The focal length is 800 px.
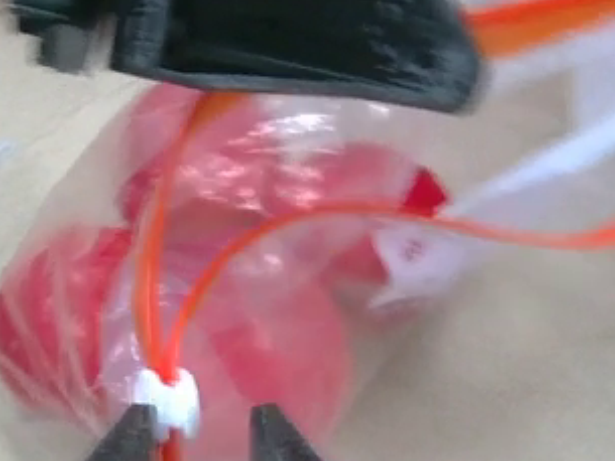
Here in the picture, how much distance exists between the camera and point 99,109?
414mm

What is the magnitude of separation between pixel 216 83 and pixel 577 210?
236 mm

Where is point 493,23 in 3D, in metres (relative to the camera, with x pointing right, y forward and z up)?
(0.041, 0.193, 0.046)

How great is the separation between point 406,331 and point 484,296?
0.04 metres

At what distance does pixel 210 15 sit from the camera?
17.3 centimetres

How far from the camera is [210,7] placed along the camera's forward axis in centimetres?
17.2

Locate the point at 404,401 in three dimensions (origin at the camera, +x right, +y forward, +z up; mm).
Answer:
(40, 331, -72)

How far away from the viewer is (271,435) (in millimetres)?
123

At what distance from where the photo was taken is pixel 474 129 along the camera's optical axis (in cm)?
38.9

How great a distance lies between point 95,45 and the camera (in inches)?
6.01

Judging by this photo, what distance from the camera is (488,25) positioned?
0.632 feet

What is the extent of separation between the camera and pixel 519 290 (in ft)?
1.15

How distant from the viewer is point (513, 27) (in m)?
0.19

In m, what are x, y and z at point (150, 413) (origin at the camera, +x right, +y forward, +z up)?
(-0.030, 0.147, -0.035)

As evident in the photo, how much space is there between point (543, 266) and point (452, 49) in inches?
7.46
